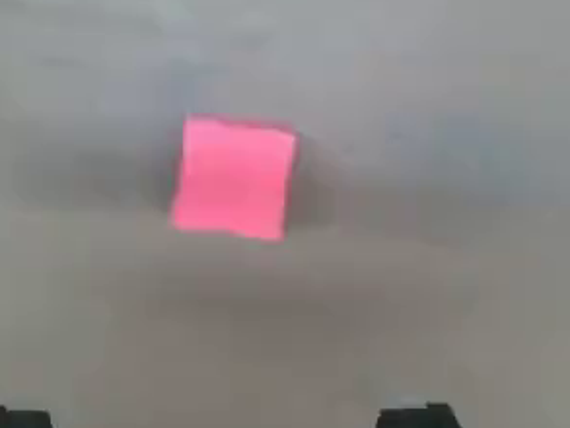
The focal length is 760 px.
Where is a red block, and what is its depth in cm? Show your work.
Location: (236, 164)
Edge pixels: (225, 232), (242, 123)
Apparent span = sqrt((242 - 225)^2 + (232 - 123)^2) = 110 px
Physical span ≈ 6.1 cm
Depth = focal length * physical span / apparent span = 760 * 6.1 / 110 = 42.1 cm
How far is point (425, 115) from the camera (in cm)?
53.2
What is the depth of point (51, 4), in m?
0.513
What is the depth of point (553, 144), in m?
0.538
